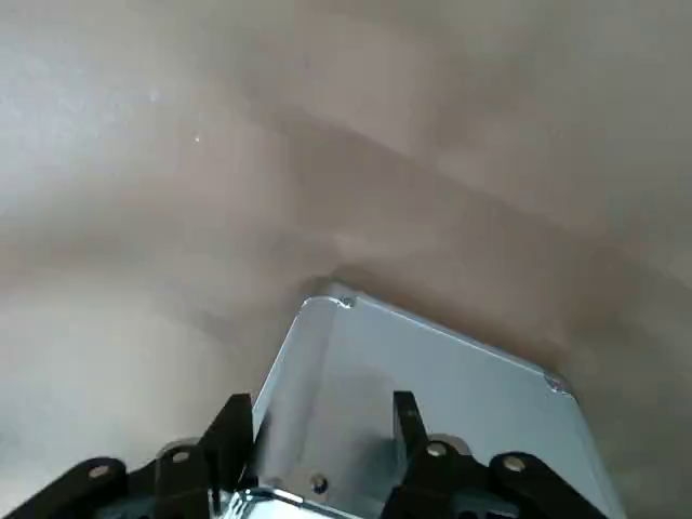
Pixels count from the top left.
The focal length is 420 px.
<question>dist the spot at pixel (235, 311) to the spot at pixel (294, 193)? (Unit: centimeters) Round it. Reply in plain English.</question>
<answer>About 9 cm, straight-line.</answer>
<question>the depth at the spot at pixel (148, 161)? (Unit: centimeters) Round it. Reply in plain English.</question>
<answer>That's 21 cm.</answer>
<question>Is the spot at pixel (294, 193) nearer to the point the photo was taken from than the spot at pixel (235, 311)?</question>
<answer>yep</answer>
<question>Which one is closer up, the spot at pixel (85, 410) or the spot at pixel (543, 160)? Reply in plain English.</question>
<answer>That's the spot at pixel (543, 160).</answer>
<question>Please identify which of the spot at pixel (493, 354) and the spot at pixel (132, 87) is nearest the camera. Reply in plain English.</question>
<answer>Closer: the spot at pixel (132, 87)</answer>
